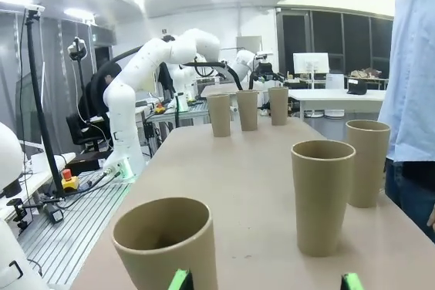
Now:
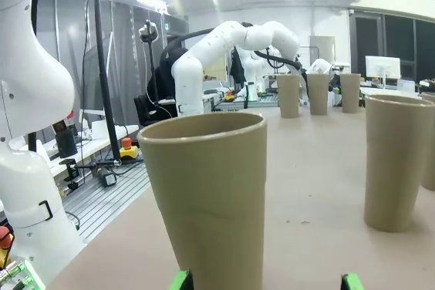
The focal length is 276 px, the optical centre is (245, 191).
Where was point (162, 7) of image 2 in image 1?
[89, 18]
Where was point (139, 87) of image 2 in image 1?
[69, 104]
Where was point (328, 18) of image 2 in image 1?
[254, 17]
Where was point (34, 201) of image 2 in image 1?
[4, 263]
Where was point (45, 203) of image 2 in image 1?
[14, 263]
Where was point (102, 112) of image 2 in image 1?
[42, 146]
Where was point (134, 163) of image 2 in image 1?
[76, 195]
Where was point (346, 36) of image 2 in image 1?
[273, 35]
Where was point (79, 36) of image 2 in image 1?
[9, 56]
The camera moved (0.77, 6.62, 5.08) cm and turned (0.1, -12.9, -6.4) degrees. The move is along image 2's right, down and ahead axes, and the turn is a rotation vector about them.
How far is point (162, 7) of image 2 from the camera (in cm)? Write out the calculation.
Match in image 1: (89, 18)
Lens distortion: too large to triangulate
Depth by eye ≈ 434.3 cm
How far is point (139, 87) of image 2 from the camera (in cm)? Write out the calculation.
Match in image 1: (69, 104)
Lens distortion: too large to triangulate
Depth by eye ≈ 461.2 cm
